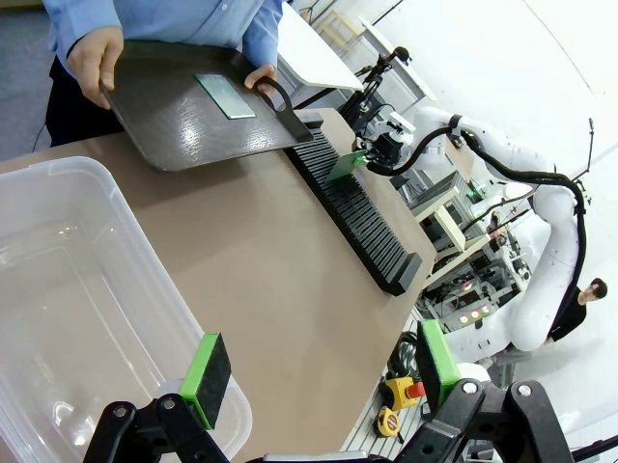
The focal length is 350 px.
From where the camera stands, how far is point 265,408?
0.425 m

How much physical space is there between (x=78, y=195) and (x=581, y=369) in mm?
3797

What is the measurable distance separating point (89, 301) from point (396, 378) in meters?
0.703

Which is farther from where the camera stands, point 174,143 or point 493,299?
point 493,299

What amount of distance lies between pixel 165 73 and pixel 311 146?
410 mm

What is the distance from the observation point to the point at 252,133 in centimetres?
58.8

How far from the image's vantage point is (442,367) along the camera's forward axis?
4.15 inches

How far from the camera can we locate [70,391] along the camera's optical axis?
272mm

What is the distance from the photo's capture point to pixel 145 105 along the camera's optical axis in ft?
1.441

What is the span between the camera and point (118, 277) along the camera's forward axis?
14.17 inches

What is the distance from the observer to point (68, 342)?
0.296 m

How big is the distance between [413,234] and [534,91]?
11.087 ft

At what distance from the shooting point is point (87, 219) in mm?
353

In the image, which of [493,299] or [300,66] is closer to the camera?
[300,66]

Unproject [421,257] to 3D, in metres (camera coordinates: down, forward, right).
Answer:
(0.060, 1.000, 0.333)

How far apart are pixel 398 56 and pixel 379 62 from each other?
121.2 centimetres

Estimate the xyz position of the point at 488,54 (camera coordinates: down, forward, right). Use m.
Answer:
(-2.002, 3.129, 1.968)

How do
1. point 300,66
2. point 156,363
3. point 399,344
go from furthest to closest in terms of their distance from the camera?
1. point 300,66
2. point 399,344
3. point 156,363

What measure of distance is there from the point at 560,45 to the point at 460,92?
1.403 metres

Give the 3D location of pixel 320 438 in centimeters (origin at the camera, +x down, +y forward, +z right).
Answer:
(29.6, 45.6, 1.7)

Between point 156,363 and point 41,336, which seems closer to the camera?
point 41,336

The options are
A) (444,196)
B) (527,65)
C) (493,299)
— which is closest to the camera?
(444,196)

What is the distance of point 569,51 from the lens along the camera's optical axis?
106.81 inches
